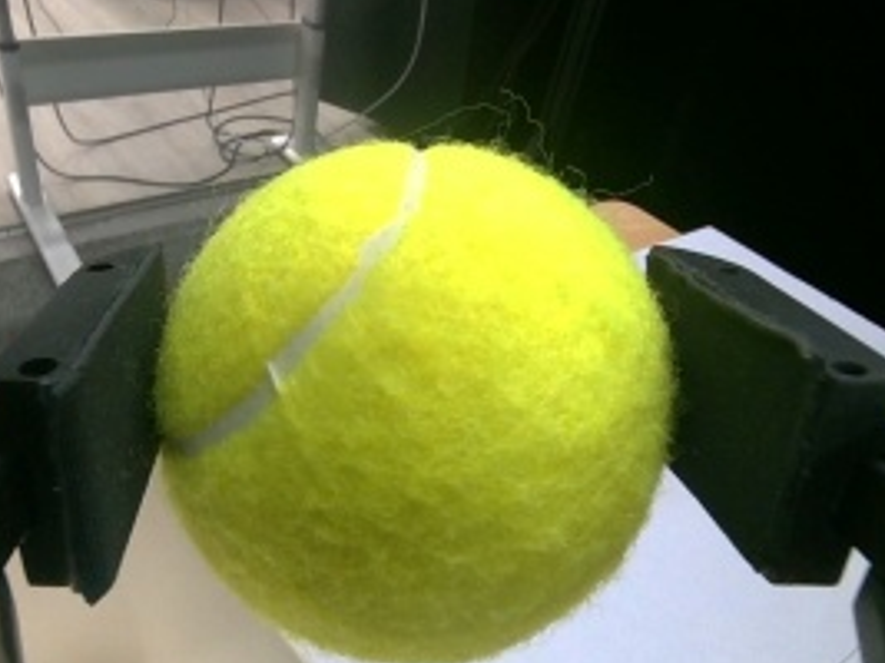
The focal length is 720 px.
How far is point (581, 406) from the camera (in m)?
0.08
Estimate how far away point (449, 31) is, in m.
1.83
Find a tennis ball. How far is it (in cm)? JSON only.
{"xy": [412, 362], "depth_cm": 7.9}
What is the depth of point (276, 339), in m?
0.08
